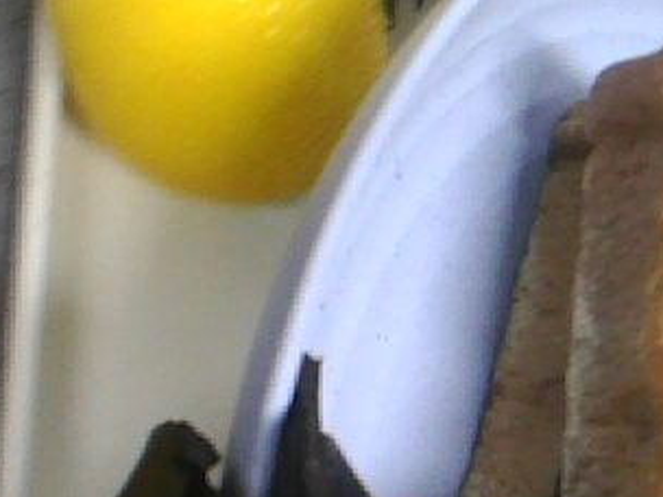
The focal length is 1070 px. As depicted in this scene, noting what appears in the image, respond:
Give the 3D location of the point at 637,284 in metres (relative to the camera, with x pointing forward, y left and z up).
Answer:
(0.159, -0.044, -0.005)

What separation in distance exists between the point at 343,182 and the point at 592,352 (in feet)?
0.199

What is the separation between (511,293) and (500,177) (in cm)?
2.0

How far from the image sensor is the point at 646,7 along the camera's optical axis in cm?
19.9

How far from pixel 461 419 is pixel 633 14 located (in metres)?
0.080

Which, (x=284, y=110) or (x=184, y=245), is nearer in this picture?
(x=284, y=110)

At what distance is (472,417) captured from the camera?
18.1 cm

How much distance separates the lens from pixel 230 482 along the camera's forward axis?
0.367 ft

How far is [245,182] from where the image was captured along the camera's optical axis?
0.187 m

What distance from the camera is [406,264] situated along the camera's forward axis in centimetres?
17.3

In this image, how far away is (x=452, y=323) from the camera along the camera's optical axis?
0.180m

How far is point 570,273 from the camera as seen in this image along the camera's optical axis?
0.584 feet

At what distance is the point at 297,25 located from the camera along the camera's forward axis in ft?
0.561

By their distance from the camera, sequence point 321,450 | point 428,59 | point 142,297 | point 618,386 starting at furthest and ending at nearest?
point 142,297 > point 618,386 > point 428,59 > point 321,450

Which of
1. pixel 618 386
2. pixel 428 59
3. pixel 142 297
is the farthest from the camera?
pixel 142 297

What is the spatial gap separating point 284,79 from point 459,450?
67 millimetres

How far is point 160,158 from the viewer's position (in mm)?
180

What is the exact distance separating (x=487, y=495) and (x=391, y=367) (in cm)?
2.6

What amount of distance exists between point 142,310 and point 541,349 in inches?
3.02

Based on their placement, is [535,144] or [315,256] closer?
[315,256]

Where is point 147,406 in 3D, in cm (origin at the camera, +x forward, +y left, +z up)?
(20.3, 3.5, -3.0)

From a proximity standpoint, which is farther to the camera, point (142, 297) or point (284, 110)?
point (142, 297)

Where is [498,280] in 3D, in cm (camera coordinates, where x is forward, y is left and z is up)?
(18.7, -2.9, -0.5)
